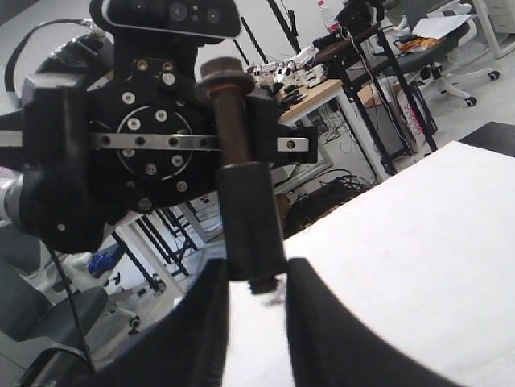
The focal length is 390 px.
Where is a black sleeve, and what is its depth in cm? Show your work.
Position in the image: (251, 225)
Edges: (243, 163), (258, 279)
Span in the image = √((258 − 243)² + (279 − 163)²) = 117 px
Actual span ≈ 3.4 cm
Depth = focal length × actual span / span in the image = 390 × 3.4 / 117 = 11.3 cm
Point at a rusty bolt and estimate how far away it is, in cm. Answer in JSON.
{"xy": [225, 97], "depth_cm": 12.9}
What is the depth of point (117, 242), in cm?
256.0
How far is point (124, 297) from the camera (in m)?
2.654
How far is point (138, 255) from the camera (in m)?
2.655
